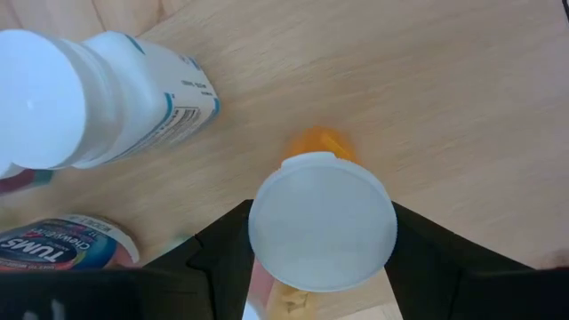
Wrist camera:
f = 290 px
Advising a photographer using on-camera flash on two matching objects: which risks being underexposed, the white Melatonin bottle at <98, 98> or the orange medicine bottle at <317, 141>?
The orange medicine bottle
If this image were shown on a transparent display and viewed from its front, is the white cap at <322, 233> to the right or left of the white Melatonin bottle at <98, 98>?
Right
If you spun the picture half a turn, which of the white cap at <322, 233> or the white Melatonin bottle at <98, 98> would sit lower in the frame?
The white Melatonin bottle
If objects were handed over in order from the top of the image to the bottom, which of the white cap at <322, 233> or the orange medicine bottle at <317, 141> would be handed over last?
The white cap
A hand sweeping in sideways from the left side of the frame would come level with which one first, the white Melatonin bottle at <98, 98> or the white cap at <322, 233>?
The white Melatonin bottle
